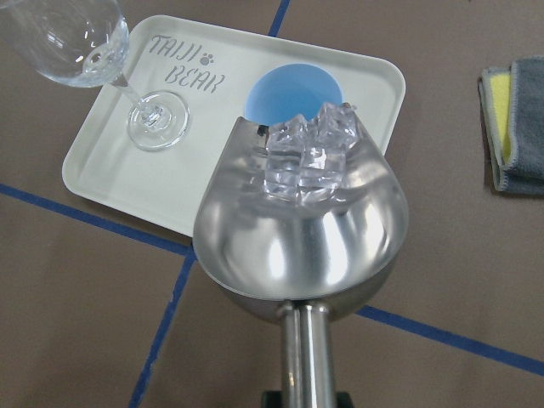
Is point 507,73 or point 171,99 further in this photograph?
point 171,99

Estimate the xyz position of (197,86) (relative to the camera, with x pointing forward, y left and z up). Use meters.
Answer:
(0.417, 0.080, 0.124)

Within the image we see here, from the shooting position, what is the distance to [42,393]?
1.160 feet

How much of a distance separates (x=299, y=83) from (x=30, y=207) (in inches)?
12.21

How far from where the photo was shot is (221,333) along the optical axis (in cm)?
34.0

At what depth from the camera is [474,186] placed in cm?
33.7

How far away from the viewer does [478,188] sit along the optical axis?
336mm

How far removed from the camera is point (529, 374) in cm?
29.1

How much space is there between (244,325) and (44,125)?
1.046 ft

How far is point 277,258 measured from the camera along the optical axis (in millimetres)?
167

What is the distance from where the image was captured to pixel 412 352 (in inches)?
12.17

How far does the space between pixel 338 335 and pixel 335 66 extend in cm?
25.5

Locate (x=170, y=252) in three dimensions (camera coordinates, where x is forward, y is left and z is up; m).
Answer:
(0.370, 0.097, -0.046)

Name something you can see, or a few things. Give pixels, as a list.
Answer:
- ice [309,154]

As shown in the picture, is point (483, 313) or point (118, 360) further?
point (118, 360)

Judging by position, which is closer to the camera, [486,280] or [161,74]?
[486,280]

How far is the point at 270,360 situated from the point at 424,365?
122 millimetres

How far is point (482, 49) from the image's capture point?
0.37 meters
